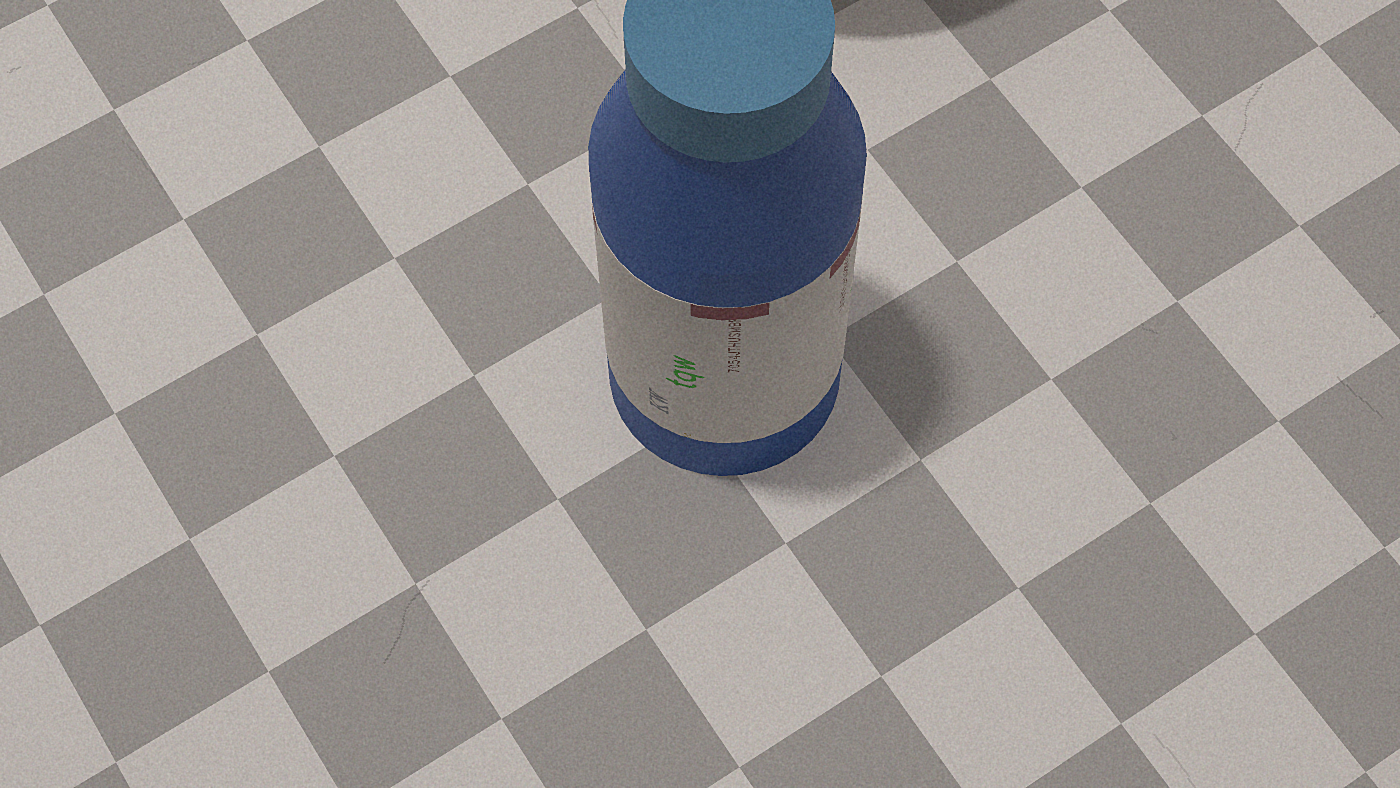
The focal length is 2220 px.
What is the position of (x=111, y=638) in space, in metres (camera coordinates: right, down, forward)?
(-0.104, 0.043, 0.392)

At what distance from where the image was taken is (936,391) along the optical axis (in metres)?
0.412

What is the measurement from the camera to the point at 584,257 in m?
0.424

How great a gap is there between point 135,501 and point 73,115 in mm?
85

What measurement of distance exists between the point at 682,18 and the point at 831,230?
4.3cm

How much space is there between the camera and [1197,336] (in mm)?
417

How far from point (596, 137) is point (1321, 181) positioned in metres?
0.164

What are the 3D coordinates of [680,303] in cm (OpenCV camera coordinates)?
(-0.3, -1.4, 34.6)

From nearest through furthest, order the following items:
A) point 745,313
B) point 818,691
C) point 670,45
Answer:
point 670,45 → point 745,313 → point 818,691

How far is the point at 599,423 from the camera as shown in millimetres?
409

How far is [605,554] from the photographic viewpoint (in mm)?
398

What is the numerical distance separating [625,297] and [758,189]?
0.137 ft

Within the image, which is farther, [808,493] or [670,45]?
[808,493]

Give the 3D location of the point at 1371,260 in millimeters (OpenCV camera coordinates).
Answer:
(128, -25, 423)

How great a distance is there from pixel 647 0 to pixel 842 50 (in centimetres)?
13.5

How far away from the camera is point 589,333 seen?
41.7cm

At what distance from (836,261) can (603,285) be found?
0.043m

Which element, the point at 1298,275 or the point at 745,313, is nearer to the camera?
the point at 745,313

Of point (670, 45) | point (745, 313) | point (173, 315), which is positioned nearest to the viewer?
point (670, 45)

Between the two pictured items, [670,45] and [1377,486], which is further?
[1377,486]

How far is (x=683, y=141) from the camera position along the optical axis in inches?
12.43

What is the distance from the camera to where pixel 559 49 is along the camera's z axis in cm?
44.5

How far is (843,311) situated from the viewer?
0.373 meters
